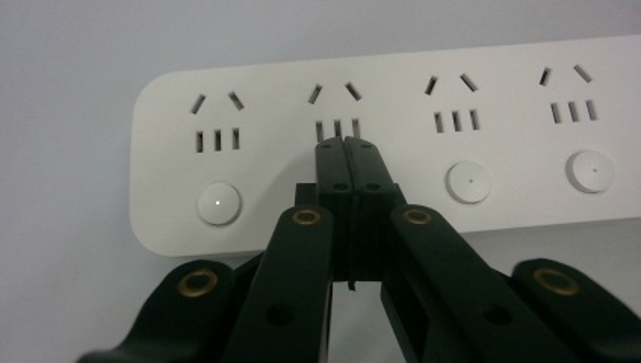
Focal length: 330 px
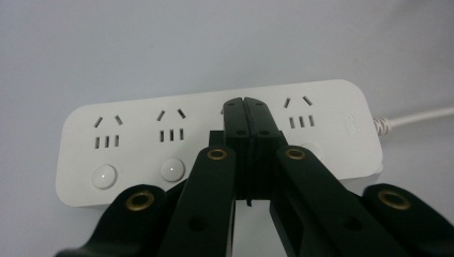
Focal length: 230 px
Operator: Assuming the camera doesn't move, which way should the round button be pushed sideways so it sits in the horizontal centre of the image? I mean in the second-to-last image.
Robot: Right.
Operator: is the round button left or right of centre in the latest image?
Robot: Left.
